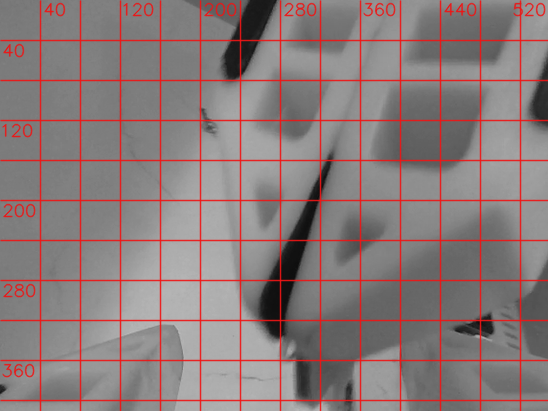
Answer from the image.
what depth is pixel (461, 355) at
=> ~72 mm
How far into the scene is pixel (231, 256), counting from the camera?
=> ~302 mm
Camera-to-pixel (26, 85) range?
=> ~325 mm
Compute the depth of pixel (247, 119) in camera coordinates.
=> ~58 mm
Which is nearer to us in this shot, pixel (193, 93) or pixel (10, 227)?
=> pixel (10, 227)
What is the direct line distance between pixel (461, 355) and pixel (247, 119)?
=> ~60 mm
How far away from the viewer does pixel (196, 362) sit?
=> ~246 mm
